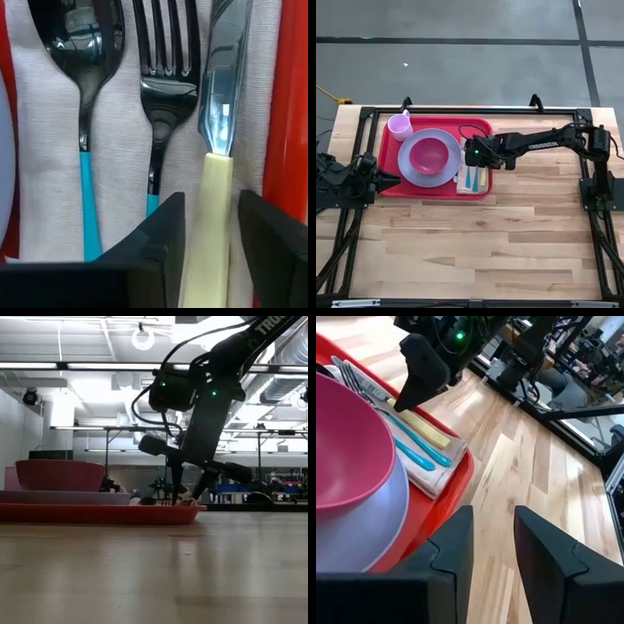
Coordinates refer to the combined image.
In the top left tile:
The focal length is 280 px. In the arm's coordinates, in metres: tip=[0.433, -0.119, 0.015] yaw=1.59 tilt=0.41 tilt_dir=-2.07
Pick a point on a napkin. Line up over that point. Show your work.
Napkin: at (43, 154)
Where the gripper would land: (212, 202)
Error right in the picture ≈ -0.080 m
Error up in the picture ≈ 0.016 m
Picture right, in the arm's axes = (cos(yaw), sin(yaw)) = (cos(1.59), sin(1.59)) = (-0.019, 1.000)
Picture up, in the arm's axes = (-sin(yaw), cos(yaw)) = (-1.000, -0.019)
Move = error right × picture right + error up × picture up = -0.080 × (-0.019, 1.000) + 0.016 × (-1.000, -0.019) = (-0.014, -0.080) m
Target = tip + move = (0.433, -0.119) + (-0.014, -0.080) = (0.419, -0.199) m
Distance to move = √((-0.014)² + (-0.080)²) = 0.081 m
Already lined up (within 0.02 m)? 0.081 ≥ 0.02, so no
